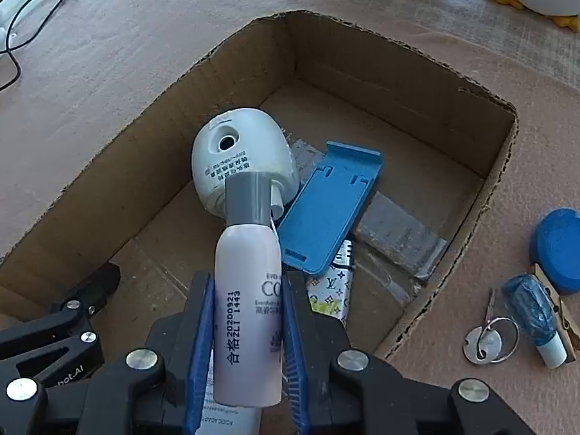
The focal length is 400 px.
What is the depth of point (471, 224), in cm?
14.5
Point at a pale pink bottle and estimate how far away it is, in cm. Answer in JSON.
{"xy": [246, 337], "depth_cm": 10.9}
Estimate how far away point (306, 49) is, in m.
0.255
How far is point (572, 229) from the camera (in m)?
0.168
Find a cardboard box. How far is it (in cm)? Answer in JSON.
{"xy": [328, 78], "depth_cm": 25.9}
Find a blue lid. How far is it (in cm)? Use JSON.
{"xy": [567, 241], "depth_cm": 16.6}
